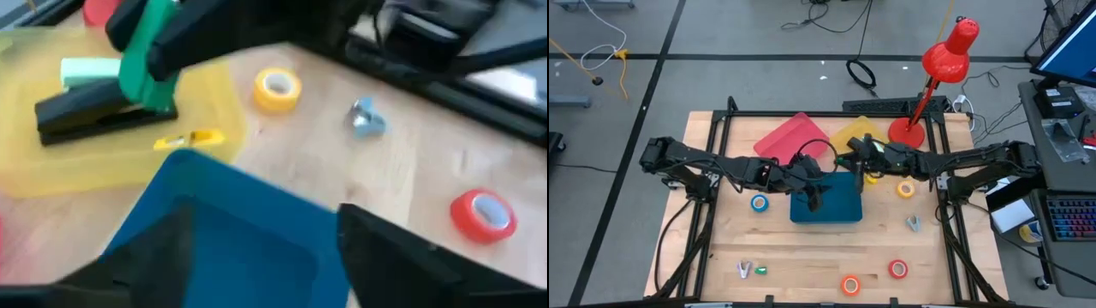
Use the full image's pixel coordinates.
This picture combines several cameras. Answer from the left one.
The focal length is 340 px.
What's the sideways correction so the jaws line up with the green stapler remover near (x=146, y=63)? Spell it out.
four centimetres to the left
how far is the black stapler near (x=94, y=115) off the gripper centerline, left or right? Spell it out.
sixteen centimetres to the left
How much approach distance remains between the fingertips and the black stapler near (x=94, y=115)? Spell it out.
twenty-five centimetres
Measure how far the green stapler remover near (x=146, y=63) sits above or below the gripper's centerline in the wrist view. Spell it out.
five centimetres up
